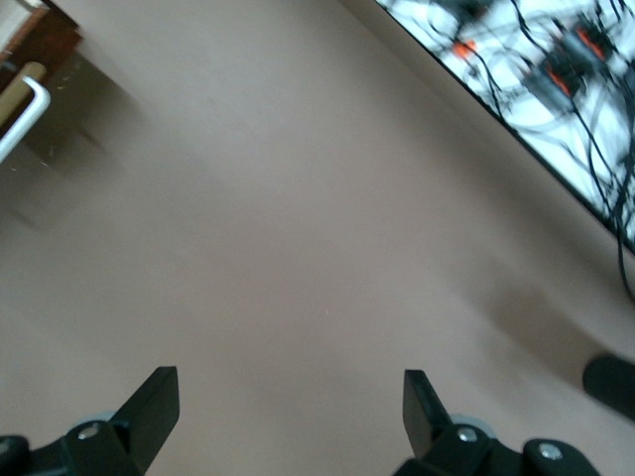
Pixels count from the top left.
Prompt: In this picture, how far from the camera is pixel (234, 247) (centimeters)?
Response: 64.4 cm.

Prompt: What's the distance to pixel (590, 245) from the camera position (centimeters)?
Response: 68.1 cm.

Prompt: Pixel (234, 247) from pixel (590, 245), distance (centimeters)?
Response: 62.9 cm.

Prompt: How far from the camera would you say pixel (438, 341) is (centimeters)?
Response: 67.4 cm.

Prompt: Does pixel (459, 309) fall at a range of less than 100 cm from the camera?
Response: Yep.

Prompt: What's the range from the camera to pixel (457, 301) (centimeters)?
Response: 67.2 cm.

